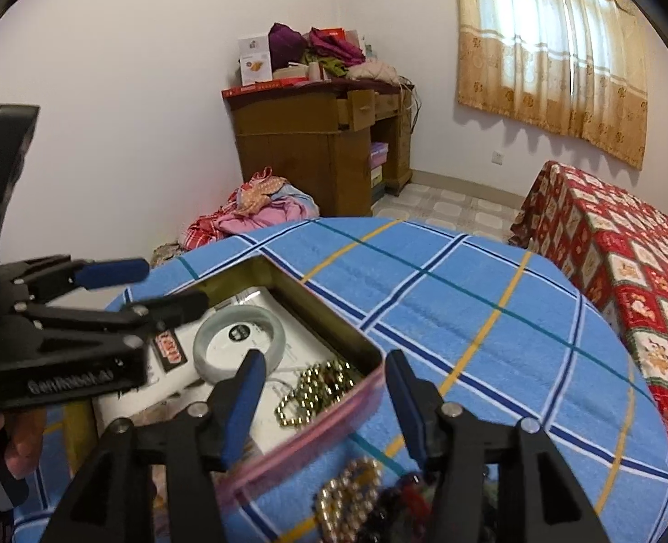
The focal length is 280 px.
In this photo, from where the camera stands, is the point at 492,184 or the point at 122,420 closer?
the point at 122,420

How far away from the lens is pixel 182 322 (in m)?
0.122

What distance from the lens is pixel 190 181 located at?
3.594 ft

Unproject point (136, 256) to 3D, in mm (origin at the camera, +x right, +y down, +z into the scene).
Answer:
(-823, -74, 957)

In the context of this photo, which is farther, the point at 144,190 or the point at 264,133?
the point at 264,133

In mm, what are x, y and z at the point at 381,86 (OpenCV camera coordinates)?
(254, -953, 1201)

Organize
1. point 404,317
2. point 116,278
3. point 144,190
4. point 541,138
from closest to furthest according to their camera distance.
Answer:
point 116,278, point 404,317, point 144,190, point 541,138

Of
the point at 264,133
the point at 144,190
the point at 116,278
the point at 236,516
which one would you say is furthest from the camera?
the point at 264,133

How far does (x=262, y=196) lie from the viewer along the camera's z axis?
1099 millimetres

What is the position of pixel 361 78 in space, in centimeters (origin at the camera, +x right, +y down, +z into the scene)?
(14.6, -97.5, 116.2)

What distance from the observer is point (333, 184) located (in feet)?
3.742

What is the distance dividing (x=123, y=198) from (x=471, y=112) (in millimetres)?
2092

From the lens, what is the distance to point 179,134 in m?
0.955

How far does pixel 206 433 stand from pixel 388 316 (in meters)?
0.174

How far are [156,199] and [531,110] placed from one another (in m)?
2.186

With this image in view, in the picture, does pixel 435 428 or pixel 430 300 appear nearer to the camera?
pixel 435 428

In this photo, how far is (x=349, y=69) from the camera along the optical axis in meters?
1.178

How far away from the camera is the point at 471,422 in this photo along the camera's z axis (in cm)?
6.6

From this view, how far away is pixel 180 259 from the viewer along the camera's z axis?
29.6cm

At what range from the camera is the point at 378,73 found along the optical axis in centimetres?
117.3

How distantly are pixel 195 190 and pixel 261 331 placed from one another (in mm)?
1159

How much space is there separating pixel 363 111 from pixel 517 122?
1258 millimetres

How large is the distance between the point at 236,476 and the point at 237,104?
140.5 centimetres
